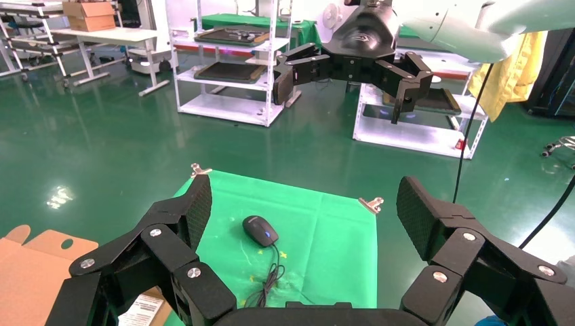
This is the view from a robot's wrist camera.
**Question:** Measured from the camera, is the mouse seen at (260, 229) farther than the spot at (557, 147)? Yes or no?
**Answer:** No.

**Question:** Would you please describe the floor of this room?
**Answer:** It is a smooth, shiny green floor.

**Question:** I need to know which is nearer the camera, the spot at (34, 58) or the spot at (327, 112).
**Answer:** The spot at (327, 112).

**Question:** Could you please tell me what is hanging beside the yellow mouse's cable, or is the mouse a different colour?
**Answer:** The mouse is actually black rather than yellow.

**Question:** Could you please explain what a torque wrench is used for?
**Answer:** It is used to tighten bolts or nuts to a specific torque.

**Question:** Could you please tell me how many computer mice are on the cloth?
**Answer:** Just one.

